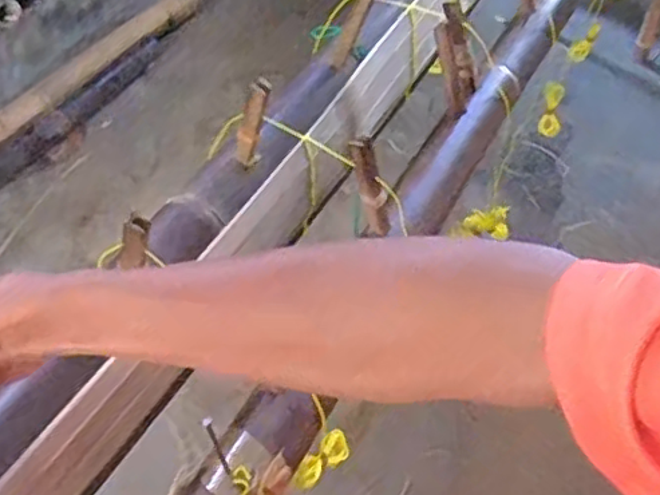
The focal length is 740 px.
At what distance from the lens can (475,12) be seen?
75.3cm

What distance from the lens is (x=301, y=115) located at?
0.70m

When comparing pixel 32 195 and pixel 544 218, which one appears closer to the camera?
pixel 32 195

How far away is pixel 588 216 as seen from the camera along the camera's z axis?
1773 mm

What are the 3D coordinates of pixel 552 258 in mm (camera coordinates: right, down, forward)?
(85, 4, 285)

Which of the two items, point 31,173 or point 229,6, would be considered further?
point 229,6

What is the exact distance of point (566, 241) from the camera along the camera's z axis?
1.80 meters

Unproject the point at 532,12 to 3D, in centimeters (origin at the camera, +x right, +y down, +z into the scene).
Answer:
(19.8, -23.0, 72.7)

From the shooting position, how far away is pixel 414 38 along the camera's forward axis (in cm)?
65.6

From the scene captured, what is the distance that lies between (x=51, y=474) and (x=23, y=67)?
1.44 metres

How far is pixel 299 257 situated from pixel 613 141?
163.9cm

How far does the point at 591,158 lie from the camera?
1746mm

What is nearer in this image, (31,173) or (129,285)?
(129,285)

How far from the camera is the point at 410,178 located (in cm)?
59.4

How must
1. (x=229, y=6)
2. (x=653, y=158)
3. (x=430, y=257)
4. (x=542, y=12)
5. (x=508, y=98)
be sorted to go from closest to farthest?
(x=430, y=257)
(x=508, y=98)
(x=542, y=12)
(x=653, y=158)
(x=229, y=6)

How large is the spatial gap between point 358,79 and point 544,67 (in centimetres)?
132.5

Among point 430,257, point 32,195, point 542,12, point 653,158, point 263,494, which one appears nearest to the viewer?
point 430,257

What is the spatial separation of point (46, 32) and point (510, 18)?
125.4 centimetres

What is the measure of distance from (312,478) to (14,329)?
250 millimetres

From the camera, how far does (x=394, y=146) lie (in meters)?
1.71

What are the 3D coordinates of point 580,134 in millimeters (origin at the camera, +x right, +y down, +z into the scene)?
(589, -266, 1747)

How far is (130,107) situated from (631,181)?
3.877 ft

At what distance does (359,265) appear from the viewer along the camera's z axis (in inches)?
11.30
